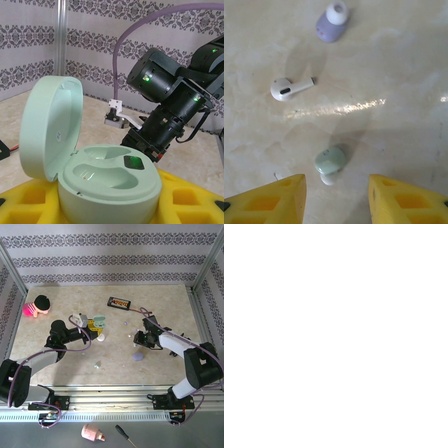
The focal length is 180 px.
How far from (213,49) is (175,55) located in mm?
422

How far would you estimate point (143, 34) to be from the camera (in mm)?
675

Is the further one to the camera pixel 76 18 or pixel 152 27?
pixel 76 18

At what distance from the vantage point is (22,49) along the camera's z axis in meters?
0.635

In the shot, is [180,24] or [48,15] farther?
[48,15]

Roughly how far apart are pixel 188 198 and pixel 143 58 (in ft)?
0.799

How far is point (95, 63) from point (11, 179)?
1.864 ft

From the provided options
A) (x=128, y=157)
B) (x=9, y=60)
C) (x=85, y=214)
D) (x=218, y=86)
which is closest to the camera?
(x=85, y=214)

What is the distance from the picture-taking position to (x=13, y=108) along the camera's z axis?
1.907 feet

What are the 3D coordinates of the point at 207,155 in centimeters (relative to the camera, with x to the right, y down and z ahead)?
(27.1, 12.4, 52.1)

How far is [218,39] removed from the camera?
0.941 feet

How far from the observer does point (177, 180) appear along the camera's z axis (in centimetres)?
7.6

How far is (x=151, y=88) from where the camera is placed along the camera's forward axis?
0.273 m

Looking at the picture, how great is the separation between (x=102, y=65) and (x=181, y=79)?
54.8 centimetres

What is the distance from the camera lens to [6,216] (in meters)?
0.052

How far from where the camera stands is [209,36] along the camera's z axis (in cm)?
60.6

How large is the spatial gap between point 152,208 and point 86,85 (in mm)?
807

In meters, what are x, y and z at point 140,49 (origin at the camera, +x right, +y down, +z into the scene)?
(0.108, -0.235, 0.697)

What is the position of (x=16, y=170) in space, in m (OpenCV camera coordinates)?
(-0.196, 0.120, 0.370)

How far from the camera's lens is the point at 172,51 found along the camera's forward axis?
0.664 m

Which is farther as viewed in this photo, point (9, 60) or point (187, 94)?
point (9, 60)

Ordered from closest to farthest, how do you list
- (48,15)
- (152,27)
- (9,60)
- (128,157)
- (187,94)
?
(128,157) → (187,94) → (9,60) → (152,27) → (48,15)

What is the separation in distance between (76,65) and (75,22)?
0.177 meters
